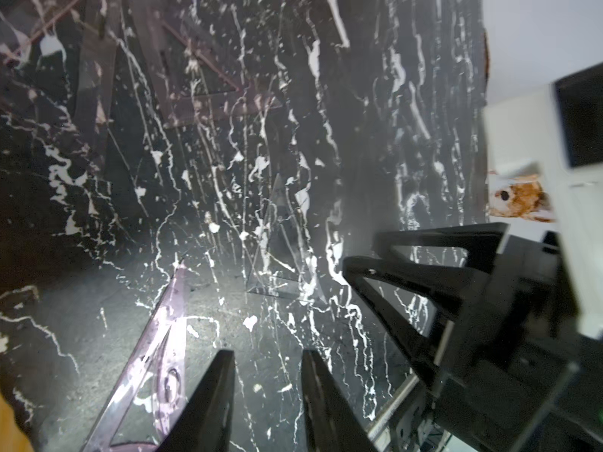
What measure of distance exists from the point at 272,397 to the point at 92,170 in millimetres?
199

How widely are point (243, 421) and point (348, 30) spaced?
32.0 cm

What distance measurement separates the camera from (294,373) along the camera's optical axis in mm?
219

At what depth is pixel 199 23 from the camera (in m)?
0.15

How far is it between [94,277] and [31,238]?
3.2 cm

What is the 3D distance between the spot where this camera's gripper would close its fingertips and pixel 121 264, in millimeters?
99

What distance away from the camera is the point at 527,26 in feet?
1.41

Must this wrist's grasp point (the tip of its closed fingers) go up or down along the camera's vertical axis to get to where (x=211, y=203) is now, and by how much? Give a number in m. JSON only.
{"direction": "up", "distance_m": 0.062}

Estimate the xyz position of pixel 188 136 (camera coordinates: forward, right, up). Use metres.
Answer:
(0.149, -0.071, 0.052)

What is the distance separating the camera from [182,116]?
0.475 feet

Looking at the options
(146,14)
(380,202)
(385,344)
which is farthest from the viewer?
(385,344)

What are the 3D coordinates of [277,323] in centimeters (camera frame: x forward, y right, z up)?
(20.4, -2.0, -7.3)

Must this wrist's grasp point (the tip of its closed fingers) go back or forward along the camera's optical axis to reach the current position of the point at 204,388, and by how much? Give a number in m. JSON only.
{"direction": "back", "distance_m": 0.023}

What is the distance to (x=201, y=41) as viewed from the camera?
0.15 metres

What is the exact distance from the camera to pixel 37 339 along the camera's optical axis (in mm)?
108

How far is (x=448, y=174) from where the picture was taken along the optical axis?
38.4 centimetres

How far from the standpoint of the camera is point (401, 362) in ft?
1.09

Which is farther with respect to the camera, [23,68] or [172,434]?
[23,68]

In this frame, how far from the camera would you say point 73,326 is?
11.7 centimetres

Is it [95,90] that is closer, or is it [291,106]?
[95,90]

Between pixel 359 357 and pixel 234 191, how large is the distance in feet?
0.70

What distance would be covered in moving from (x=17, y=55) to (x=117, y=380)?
16.0cm

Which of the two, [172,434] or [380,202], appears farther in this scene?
[380,202]

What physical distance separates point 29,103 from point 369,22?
278 mm

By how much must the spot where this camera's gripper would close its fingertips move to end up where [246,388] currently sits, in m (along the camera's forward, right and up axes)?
(0.093, -0.030, -0.066)

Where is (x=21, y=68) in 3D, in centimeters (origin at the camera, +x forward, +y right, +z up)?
(9.8, -12.8, 6.8)

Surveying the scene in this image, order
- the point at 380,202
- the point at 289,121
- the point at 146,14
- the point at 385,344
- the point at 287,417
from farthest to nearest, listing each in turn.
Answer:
the point at 385,344
the point at 380,202
the point at 287,417
the point at 289,121
the point at 146,14
